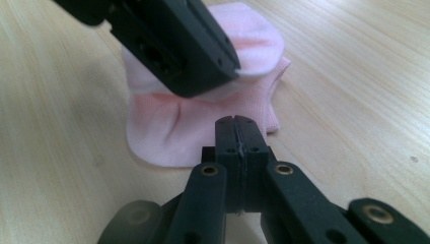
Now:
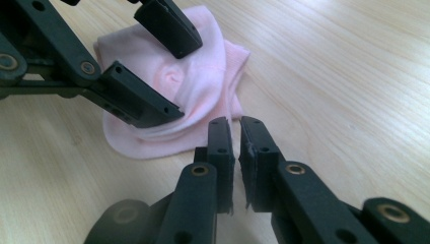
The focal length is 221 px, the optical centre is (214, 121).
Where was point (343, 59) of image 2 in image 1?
[390, 71]
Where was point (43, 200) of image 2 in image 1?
[62, 232]
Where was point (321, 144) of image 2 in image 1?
[376, 173]
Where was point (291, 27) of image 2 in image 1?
[329, 33]
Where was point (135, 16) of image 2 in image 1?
moved
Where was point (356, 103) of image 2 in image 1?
[411, 123]
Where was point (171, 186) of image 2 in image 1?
hidden
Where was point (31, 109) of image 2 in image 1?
[48, 122]
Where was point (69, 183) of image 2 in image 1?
[91, 212]
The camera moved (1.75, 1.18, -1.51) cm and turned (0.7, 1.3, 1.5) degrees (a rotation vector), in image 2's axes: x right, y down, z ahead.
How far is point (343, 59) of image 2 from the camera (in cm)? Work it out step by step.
In image 1: (390, 71)
Lens distortion: small
With the camera's turn undone = (390, 71) rotated by (-0.7, -1.3, -1.5) degrees = (380, 70)
Disparity in x = 380 − 343 = 37 px
Pixels from centre = 380 − 214 = 166 px
Depth = (focal length × move right − pixels from centre × move ahead) ÷ disparity = (221 × 1.75 − 166 × (-1.51)) ÷ 37 = (386.75 − (-250.66)) ÷ 37 = 637.41 ÷ 37 = 17.2 cm
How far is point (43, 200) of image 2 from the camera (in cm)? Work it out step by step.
In image 1: (62, 232)
Lens distortion: small
With the camera's turn undone = (62, 232) rotated by (-0.7, -1.3, -1.5) degrees = (57, 241)
Disparity in y = 241 − 200 = 41 px
Pixels from centre = 241 − 121 = 120 px
Depth = (focal length × move down − pixels from centre × move ahead) ÷ disparity = (221 × 1.18 − 120 × (-1.51)) ÷ 41 = (260.78 − (-181.2)) ÷ 41 = 441.98 ÷ 41 = 10.8 cm
